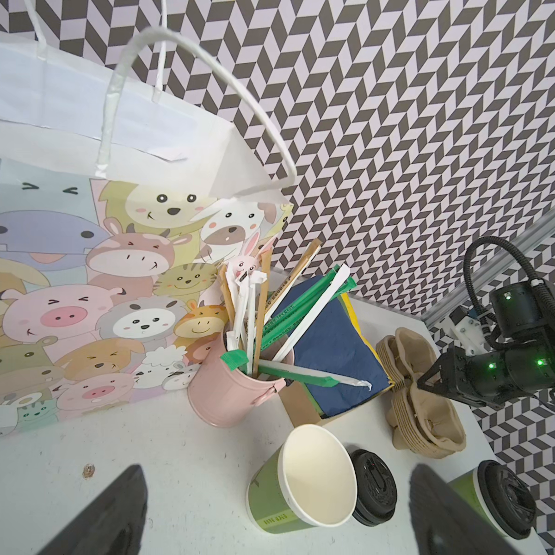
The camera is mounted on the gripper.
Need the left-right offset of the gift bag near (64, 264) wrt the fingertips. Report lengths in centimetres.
11.6cm to the left.
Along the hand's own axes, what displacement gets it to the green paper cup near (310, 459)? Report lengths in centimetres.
4.9cm to the right, 21.4cm down, 16.8cm forward.
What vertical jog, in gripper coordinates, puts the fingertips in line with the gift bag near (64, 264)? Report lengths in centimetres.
2.3cm up.
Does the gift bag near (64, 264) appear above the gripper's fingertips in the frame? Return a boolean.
True.
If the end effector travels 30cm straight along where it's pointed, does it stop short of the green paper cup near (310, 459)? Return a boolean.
False
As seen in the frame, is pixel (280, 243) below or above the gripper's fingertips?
Above.
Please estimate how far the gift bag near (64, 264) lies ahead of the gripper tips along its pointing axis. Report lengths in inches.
~4.2in.
